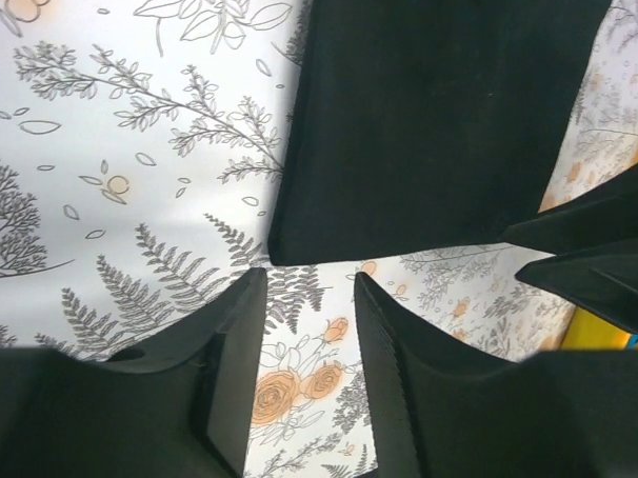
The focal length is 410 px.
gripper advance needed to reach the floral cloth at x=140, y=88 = 5 centimetres
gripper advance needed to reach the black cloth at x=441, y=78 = 13 centimetres
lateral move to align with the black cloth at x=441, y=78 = 7 centimetres right
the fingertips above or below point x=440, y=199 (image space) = below
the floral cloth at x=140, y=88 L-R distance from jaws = 6 centimetres left
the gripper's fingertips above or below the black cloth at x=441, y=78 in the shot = below
